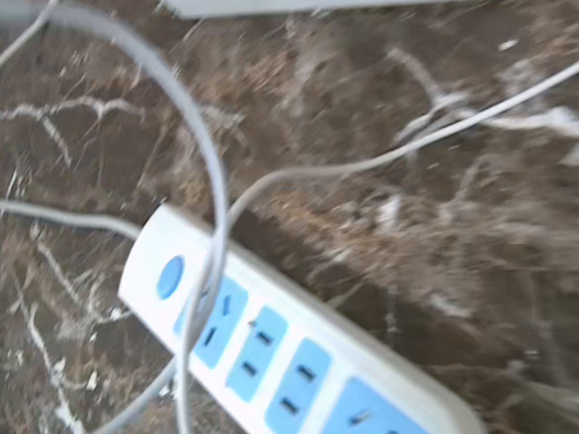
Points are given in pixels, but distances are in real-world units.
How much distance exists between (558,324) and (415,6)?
148mm

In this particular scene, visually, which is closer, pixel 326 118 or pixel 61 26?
pixel 326 118

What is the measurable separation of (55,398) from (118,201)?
0.124m

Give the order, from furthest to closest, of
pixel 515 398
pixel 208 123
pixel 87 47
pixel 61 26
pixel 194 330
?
pixel 61 26 → pixel 87 47 → pixel 208 123 → pixel 194 330 → pixel 515 398

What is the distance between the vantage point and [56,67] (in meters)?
0.453

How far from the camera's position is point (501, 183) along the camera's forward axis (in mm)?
178

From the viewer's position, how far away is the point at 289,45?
0.900 feet

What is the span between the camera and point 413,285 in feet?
0.611

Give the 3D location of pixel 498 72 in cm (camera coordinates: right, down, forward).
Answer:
(8.4, -5.3, 19.3)

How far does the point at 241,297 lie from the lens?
7.88 inches

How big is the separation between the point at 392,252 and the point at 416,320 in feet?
0.094

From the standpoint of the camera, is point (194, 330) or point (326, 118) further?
point (326, 118)

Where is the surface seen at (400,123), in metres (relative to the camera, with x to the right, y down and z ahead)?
(0.050, -0.037, 0.214)

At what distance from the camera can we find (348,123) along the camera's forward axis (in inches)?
9.14

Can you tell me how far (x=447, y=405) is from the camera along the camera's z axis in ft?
0.461

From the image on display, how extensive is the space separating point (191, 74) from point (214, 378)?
19.7 cm

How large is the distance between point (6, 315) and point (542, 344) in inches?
14.71

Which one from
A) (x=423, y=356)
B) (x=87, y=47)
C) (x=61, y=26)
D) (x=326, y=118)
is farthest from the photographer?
(x=61, y=26)

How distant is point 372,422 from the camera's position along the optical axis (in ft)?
0.489

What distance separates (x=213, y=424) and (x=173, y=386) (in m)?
0.035

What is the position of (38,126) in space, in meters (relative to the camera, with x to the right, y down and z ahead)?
(-0.213, -0.070, 0.441)

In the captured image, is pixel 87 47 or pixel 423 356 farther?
pixel 87 47

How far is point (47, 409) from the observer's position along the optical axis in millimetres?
311
